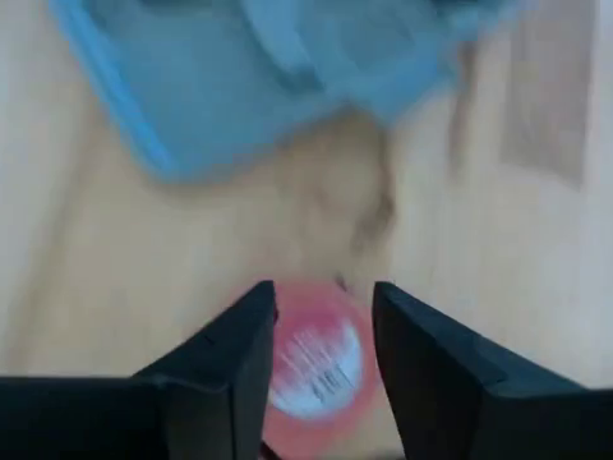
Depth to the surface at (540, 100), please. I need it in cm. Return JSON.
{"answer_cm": 20.9}
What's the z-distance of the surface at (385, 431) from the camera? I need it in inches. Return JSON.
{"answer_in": 6.6}
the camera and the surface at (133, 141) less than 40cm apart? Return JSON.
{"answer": true}
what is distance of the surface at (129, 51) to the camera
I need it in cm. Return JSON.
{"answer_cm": 17.0}
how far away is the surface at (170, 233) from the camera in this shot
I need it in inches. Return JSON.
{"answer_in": 6.5}
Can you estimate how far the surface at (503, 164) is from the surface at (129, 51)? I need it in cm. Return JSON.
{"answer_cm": 17.5}
